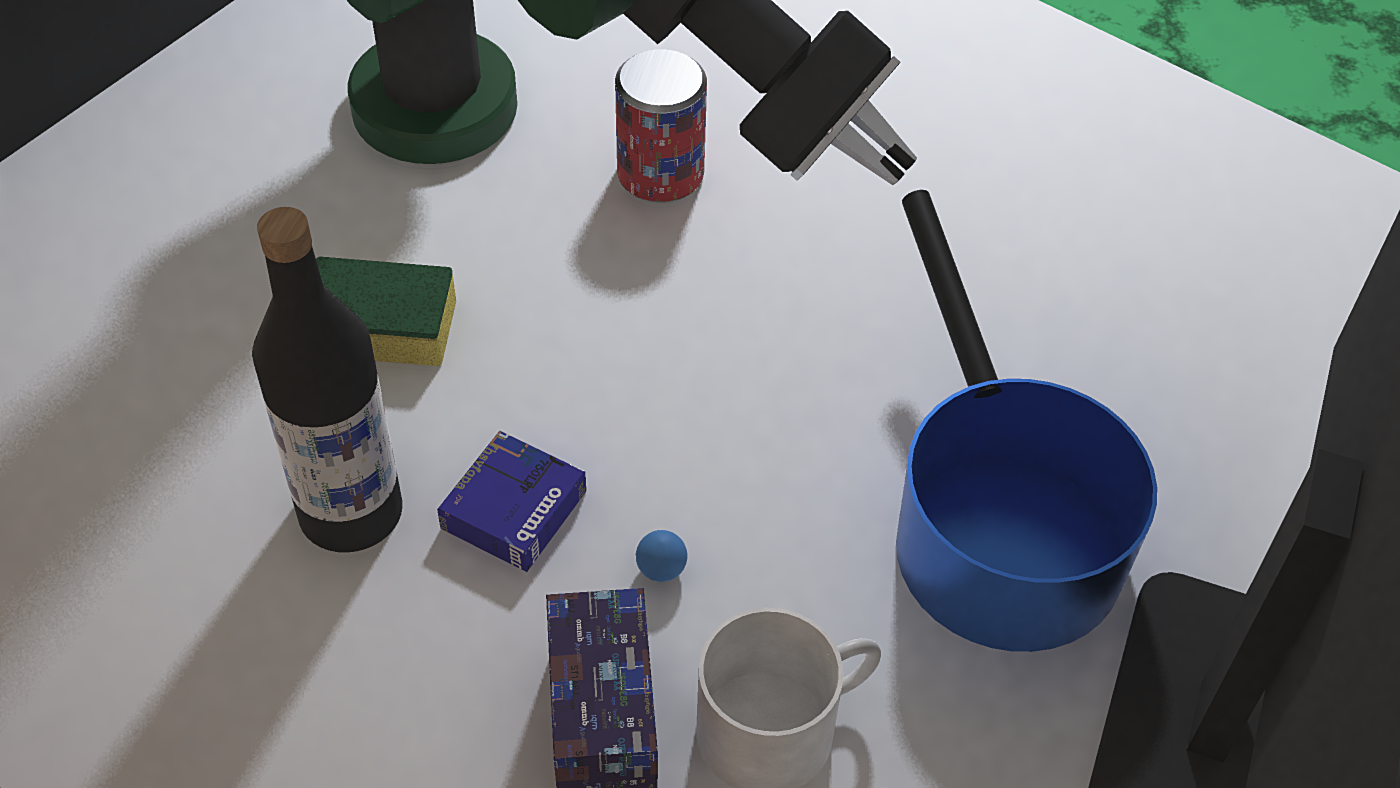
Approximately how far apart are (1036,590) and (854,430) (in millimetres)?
233

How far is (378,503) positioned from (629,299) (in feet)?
0.949

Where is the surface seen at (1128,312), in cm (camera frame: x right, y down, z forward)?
(34.4, -6.6, 143.1)

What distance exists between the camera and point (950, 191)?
4.952ft

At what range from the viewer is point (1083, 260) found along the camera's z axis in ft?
4.803

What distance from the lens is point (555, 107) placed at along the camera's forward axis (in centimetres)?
156.2

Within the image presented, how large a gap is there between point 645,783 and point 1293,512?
0.431 meters

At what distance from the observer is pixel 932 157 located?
5.033 feet

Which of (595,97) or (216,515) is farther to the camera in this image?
(595,97)

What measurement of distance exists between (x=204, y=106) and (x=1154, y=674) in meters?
0.928

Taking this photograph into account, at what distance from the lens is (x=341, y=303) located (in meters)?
1.136

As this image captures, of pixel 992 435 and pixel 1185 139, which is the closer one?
pixel 992 435

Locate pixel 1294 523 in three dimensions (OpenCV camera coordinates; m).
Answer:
(0.336, 0.073, 1.006)

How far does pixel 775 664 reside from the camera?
3.964ft

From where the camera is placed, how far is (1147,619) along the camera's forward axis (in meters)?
1.244

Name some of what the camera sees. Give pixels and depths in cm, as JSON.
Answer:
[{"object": "pot", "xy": [1015, 491], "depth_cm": 131.6}, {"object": "box", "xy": [601, 690], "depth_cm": 112.5}]

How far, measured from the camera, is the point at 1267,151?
5.076ft

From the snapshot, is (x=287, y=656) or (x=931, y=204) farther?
(x=931, y=204)
